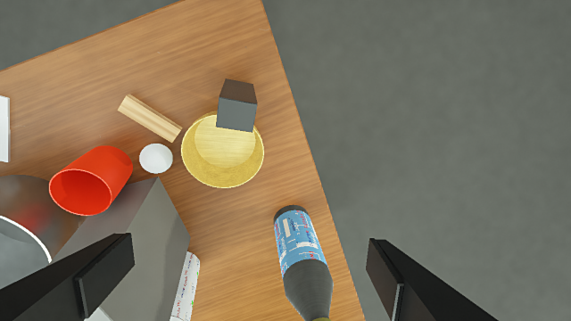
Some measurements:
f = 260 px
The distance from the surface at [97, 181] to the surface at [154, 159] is 4.2 inches.
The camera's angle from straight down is 28°.
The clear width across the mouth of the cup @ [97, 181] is 2.4 inches.
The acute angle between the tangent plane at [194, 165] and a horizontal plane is 83°.
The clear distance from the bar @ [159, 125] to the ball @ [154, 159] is 0.3 inches.
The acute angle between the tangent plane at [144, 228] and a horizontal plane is 90°.
